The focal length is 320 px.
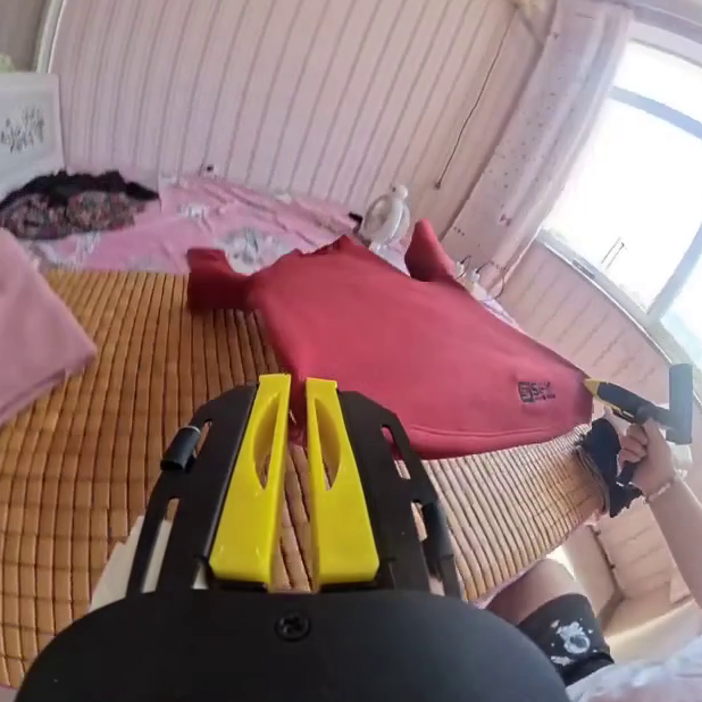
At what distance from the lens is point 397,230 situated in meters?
1.335

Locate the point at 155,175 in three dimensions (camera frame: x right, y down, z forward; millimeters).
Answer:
(-993, -952, 1338)

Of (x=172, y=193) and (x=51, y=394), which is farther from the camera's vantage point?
(x=172, y=193)

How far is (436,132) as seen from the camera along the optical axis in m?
1.815

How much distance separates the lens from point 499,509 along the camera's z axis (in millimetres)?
553

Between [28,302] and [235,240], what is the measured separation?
744 mm

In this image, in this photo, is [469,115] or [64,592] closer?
[64,592]

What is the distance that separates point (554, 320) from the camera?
175.2 cm

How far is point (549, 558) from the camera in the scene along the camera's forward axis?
0.511 metres

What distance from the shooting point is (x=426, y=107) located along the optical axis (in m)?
1.676

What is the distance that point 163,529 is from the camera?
6.0 cm

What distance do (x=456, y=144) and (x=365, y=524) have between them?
246.5 cm

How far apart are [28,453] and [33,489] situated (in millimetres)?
56

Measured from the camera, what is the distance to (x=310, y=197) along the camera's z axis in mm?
1850

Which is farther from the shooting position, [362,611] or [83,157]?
[83,157]

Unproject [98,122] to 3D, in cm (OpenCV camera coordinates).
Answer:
(-124.6, -123.9, 106.8)

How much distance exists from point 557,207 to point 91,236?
252.7 centimetres

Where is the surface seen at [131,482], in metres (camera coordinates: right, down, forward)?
(-0.280, 0.168, 0.324)

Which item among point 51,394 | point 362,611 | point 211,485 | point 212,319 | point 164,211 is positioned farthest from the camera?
point 164,211

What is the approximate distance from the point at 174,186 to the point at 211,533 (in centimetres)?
167.1

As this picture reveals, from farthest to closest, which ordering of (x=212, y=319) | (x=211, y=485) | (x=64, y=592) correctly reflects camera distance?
(x=212, y=319) → (x=64, y=592) → (x=211, y=485)

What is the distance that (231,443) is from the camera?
3.25 inches

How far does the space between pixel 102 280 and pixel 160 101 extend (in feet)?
4.310
